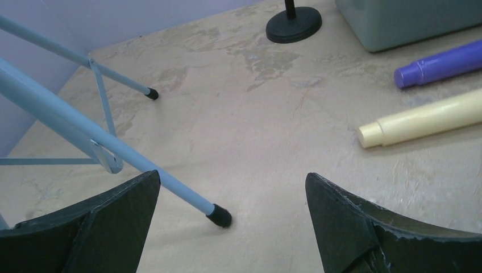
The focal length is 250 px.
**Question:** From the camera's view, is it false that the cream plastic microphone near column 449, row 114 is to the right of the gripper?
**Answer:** no

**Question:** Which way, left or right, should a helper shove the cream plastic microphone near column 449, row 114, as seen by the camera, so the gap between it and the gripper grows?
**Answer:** right

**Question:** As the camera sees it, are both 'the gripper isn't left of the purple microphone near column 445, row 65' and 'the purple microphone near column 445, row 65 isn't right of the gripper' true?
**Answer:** no

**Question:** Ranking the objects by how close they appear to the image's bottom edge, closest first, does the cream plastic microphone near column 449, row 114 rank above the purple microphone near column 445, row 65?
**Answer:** yes

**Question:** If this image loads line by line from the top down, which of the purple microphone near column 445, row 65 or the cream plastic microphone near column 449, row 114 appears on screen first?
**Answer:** the purple microphone

